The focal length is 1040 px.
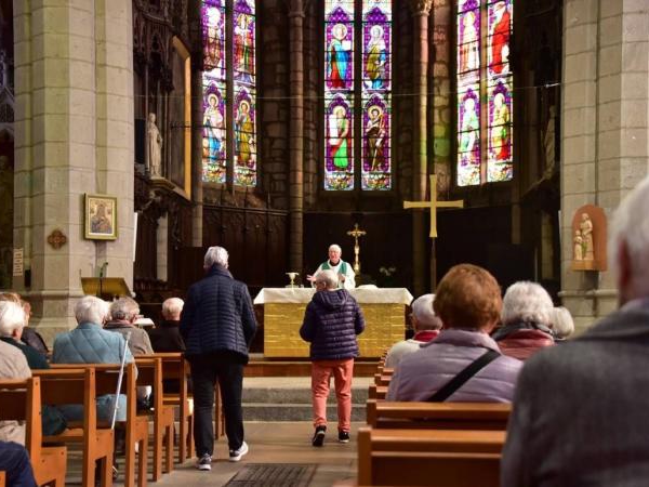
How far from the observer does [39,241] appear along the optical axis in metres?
12.8

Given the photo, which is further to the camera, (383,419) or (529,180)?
(529,180)

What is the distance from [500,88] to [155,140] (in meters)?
8.54

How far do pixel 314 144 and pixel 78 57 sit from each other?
38.9 ft

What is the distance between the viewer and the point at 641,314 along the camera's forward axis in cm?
176

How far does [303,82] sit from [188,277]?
6.77 meters

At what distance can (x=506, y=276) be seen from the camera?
1945cm

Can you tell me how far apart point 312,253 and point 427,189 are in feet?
9.90

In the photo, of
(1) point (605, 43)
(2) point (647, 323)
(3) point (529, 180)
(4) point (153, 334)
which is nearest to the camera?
(2) point (647, 323)

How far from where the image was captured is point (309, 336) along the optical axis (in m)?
8.95

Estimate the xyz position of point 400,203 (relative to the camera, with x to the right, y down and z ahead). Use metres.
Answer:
(1.77, -0.92, 24.10)

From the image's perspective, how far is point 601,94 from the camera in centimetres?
1255

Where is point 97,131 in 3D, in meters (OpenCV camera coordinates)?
(-2.89, -1.43, 13.22)

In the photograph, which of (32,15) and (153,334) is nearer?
(153,334)

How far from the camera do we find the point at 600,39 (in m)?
12.6

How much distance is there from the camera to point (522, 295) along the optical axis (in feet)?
15.8

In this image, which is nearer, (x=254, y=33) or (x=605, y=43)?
(x=605, y=43)

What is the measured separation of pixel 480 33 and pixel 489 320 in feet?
67.4

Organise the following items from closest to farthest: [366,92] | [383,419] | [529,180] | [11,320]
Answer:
1. [383,419]
2. [11,320]
3. [529,180]
4. [366,92]

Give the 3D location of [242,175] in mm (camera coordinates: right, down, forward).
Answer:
(-1883, -1559, 23919)

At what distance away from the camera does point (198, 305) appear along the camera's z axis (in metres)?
7.72

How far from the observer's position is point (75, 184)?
12848 mm

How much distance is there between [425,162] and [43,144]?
12.3 metres
